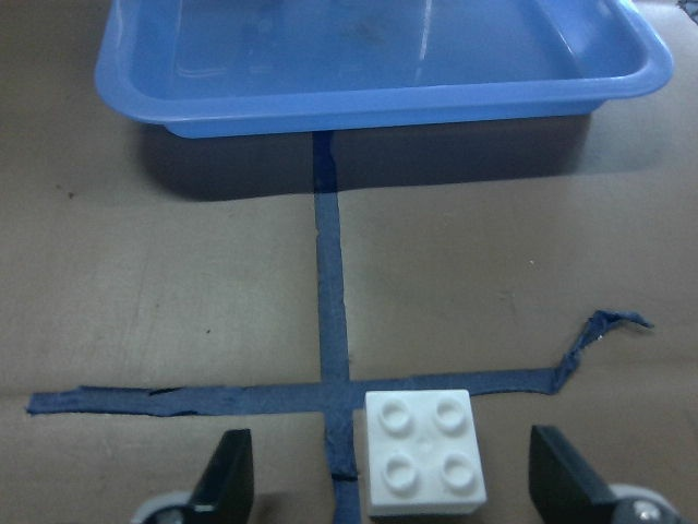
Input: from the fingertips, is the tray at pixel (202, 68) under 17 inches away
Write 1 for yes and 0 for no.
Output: 1
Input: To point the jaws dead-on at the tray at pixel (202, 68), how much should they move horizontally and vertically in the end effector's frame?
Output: 3.6 inches left / 6.0 inches up
